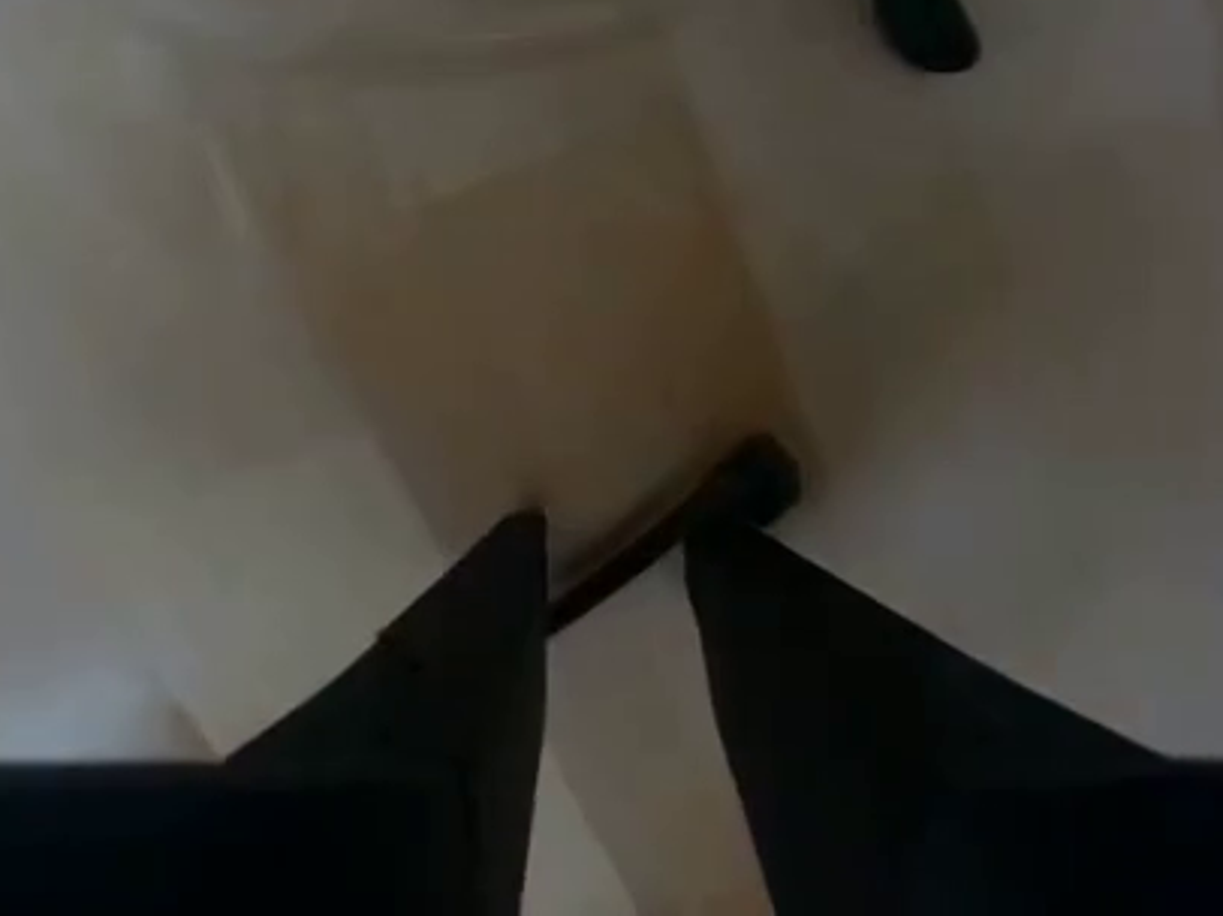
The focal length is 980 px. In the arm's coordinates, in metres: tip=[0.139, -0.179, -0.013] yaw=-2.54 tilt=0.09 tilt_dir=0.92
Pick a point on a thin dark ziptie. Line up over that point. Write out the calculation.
Thin dark ziptie: at (667, 516)
Where the gripper would land: (635, 552)
Offset right in the picture ≈ 0.003 m
Offset up in the picture ≈ 0.005 m
Picture right, in the arm's axes = (cos(yaw), sin(yaw)) = (cos(-2.54), sin(-2.54)) = (-0.824, -0.566)
Picture up, in the arm's axes = (-sin(yaw), cos(yaw)) = (0.566, -0.824)
Move = offset right · picture right + offset up · picture up = 0.003 · (-0.824, -0.566) + 0.005 · (0.566, -0.824) = (0.000, -0.006) m
New position = tip + move = (0.139, -0.179) + (0.000, -0.006) = (0.139, -0.185) m
Distance to move = √(0.000² + (-0.006)²) = 0.006 m
Lined up before moving (within 0.02 m)? 0.006 < 0.02, so yes
